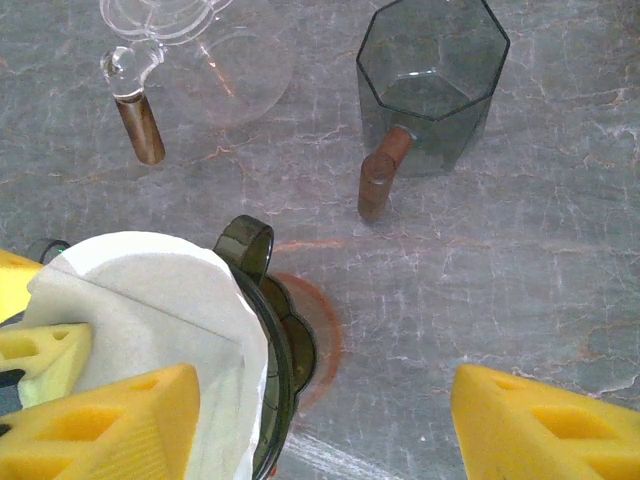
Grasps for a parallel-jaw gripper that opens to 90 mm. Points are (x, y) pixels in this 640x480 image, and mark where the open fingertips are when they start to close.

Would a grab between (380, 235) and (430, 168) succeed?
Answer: No

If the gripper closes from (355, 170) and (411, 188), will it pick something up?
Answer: Yes

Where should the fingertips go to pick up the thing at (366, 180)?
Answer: [[353, 218], [400, 150]]

